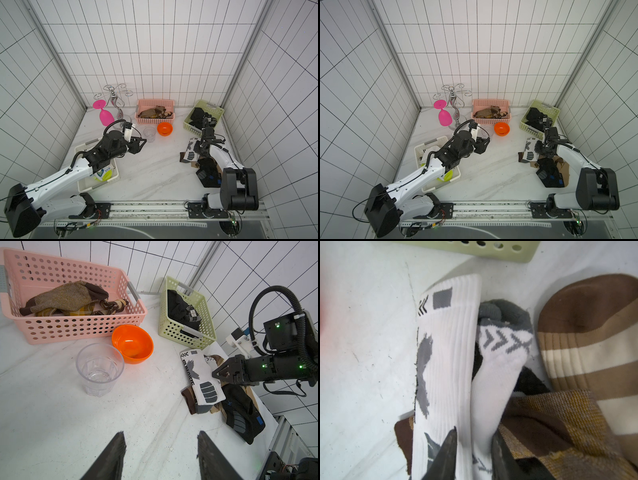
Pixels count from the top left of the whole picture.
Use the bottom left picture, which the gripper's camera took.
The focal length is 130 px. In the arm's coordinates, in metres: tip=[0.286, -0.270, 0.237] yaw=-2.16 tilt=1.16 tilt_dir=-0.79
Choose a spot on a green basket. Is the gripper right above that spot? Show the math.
Green basket: pixel (186, 334)
Going straight down, the gripper lands at: (108, 456)
Offset right in the image ≈ 0.188 m
Offset up in the image ≈ 0.338 m
Image right, in the arm's axes = (cos(yaw), sin(yaw)) = (cos(-2.16), sin(-2.16)) = (-0.556, -0.831)
Image up, in the arm's axes = (-sin(yaw), cos(yaw)) = (0.831, -0.556)
Move = offset right · image right + offset up · image up = 0.188 · (-0.556, -0.831) + 0.338 · (0.831, -0.556) = (0.176, -0.344) m
New position = tip + move = (0.286, -0.270) + (0.176, -0.344) = (0.462, -0.614) m
Length of the move = √(0.176² + (-0.344)²) = 0.386 m
Lined up (within 0.02 m)? 0.386 ≥ 0.02, so no
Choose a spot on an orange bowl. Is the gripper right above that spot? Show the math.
Orange bowl: pixel (132, 344)
Going straight down, the gripper lands at: (108, 456)
Offset right in the image ≈ 0.013 m
Offset up in the image ≈ 0.256 m
Image right, in the arm's axes = (cos(yaw), sin(yaw)) = (cos(-2.16), sin(-2.16)) = (-0.556, -0.831)
Image up, in the arm's axes = (-sin(yaw), cos(yaw)) = (0.831, -0.556)
Move = offset right · image right + offset up · image up = 0.013 · (-0.556, -0.831) + 0.256 · (0.831, -0.556) = (0.206, -0.153) m
New position = tip + move = (0.286, -0.270) + (0.206, -0.153) = (0.492, -0.423) m
Length of the move = √(0.206² + (-0.153)²) = 0.257 m
Lined up (within 0.02 m)? 0.257 ≥ 0.02, so no
